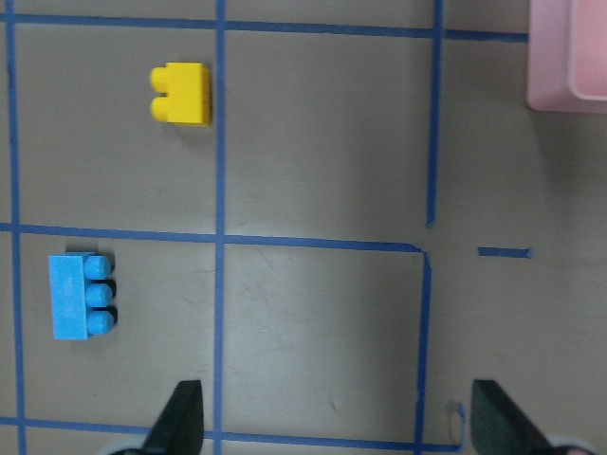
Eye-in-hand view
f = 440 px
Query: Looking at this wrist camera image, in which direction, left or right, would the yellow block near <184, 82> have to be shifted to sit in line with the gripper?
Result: Right
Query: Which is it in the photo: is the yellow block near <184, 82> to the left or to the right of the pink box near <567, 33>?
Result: Left
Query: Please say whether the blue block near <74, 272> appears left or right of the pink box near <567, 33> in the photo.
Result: Left
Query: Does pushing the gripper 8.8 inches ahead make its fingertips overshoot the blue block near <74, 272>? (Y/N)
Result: N
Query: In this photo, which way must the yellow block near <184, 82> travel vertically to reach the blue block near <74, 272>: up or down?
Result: Down
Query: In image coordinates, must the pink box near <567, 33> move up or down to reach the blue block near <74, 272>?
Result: Down
